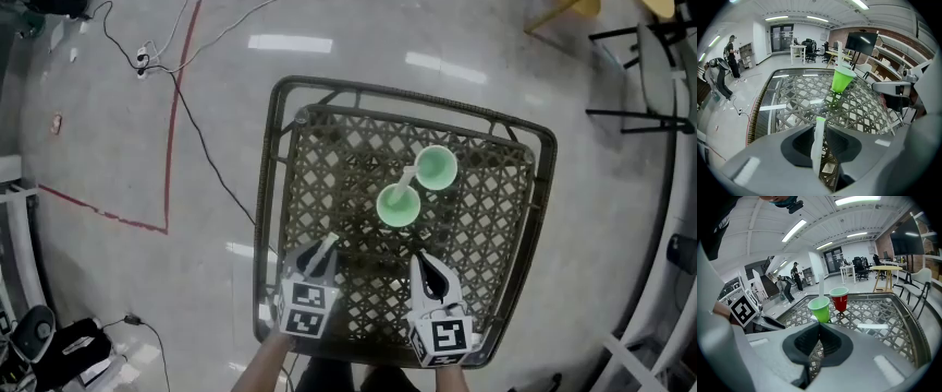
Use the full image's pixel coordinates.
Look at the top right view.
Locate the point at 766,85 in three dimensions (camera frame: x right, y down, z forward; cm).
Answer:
(-19.3, -4.0, 16.7)

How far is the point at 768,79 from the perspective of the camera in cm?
19.3

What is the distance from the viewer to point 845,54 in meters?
2.23

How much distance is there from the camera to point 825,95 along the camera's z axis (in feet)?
0.66

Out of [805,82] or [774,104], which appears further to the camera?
[805,82]

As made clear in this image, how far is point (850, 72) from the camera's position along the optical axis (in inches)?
6.94

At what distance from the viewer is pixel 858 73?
7.407 ft

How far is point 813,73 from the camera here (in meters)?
0.31

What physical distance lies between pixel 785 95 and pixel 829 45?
579.2 cm

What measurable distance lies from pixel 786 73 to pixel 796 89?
141 millimetres

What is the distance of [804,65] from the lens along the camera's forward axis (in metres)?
2.25

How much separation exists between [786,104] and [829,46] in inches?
227.22

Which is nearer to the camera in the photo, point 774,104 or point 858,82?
point 774,104

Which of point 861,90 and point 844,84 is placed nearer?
point 844,84

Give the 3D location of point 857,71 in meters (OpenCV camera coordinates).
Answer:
(1.853, -1.207, 2.290)

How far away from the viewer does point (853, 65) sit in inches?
51.15

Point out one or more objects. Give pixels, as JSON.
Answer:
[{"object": "person", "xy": [733, 57]}, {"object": "white straw", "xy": [816, 145]}]

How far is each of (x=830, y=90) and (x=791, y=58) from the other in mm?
2434
